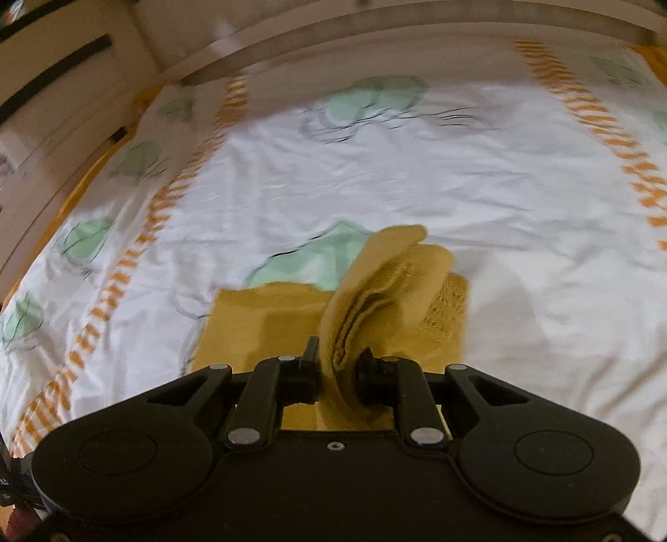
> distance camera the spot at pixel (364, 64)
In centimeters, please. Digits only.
62.6
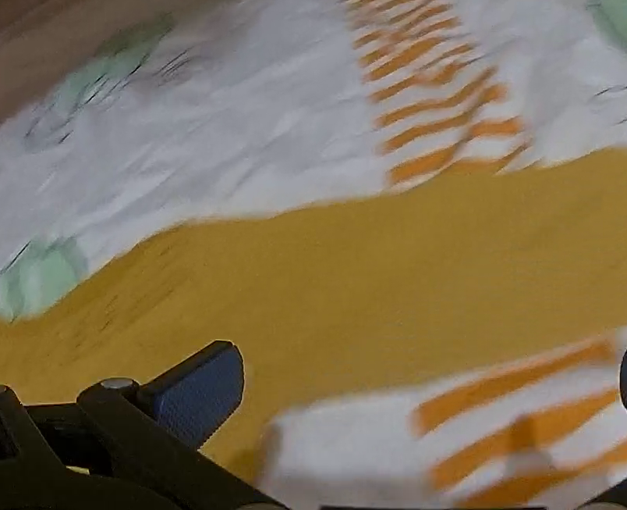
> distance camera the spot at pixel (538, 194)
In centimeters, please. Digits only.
28.9
